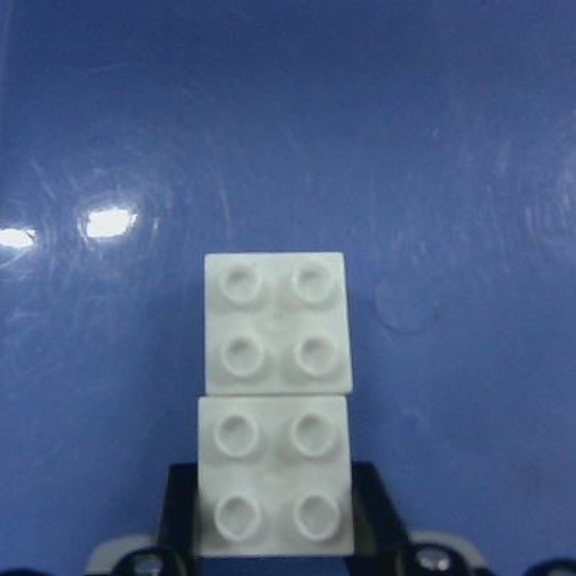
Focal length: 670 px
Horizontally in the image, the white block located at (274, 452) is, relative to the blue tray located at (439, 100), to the left.
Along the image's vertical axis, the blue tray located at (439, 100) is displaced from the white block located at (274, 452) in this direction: up.
